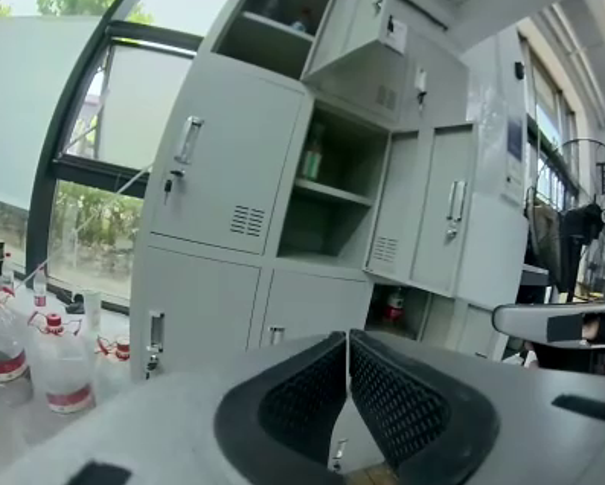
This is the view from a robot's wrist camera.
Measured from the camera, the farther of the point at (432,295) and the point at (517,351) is the point at (517,351).
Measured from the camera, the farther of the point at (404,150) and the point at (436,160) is the point at (404,150).
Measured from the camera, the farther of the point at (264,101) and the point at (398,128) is the point at (398,128).
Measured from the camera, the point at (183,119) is 463mm away.
